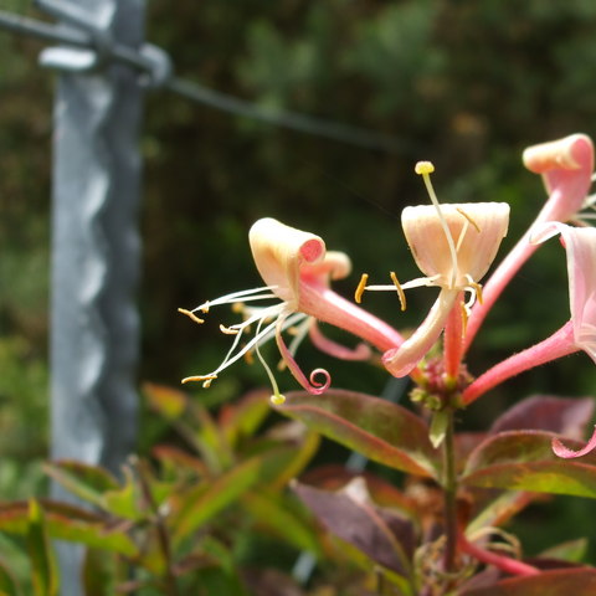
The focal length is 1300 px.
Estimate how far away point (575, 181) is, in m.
0.154
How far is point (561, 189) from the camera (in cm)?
15.4
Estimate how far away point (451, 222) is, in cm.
12.4
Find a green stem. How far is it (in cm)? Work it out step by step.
Pixel: (450, 496)
Opposite edges: (450, 411), (451, 571)
Span in the image = √((451 − 450)² + (571 − 411)²) = 160 px
True span ≈ 1.8 cm
Depth = focal length × true span / span in the image = 1300 × 1.8 / 160 = 14.6 cm
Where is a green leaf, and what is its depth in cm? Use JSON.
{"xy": [553, 471], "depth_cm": 13.6}
